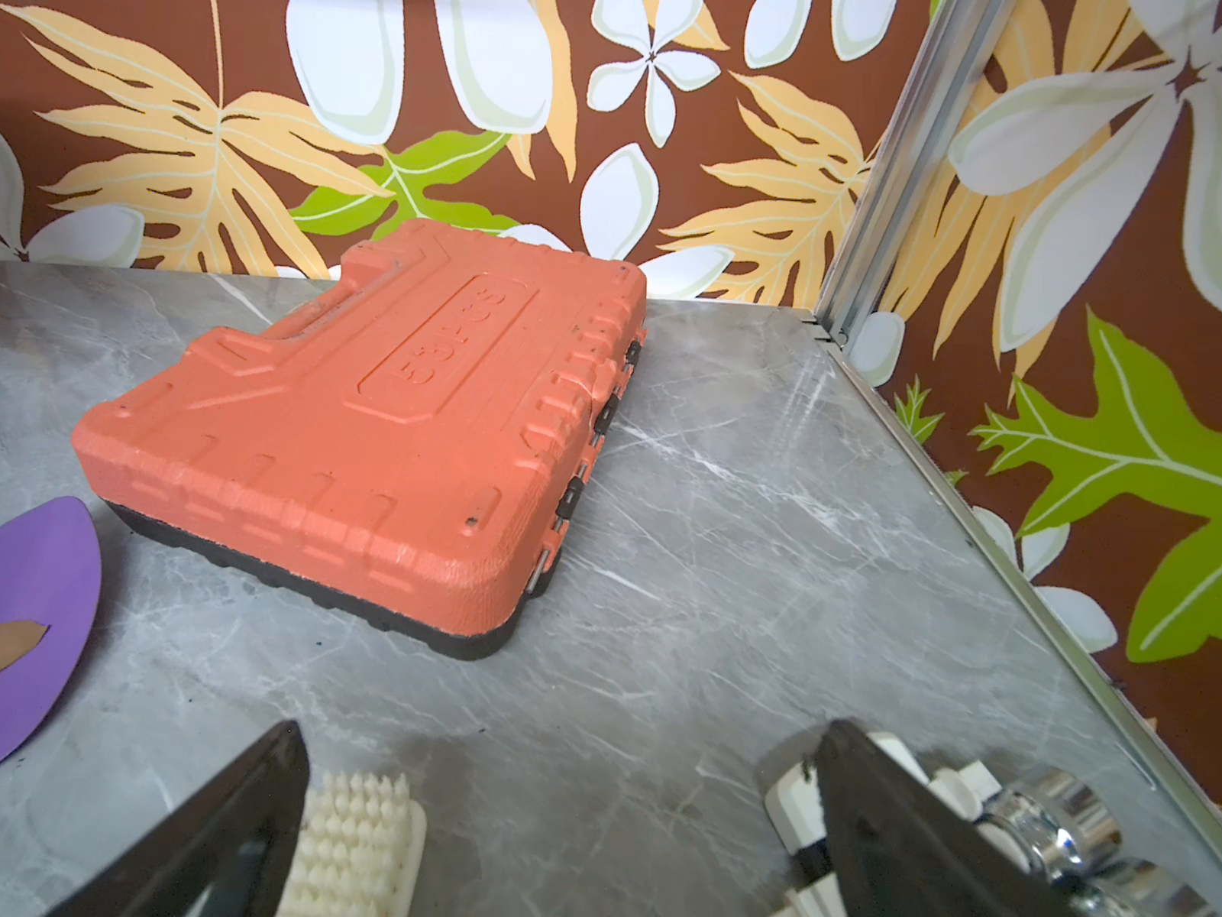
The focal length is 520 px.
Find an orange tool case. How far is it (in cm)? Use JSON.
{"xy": [367, 421], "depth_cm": 21.6}
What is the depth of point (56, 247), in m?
0.437
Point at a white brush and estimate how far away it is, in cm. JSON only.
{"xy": [360, 840], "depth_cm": 13.8}
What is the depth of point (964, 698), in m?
0.210
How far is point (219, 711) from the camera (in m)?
0.184
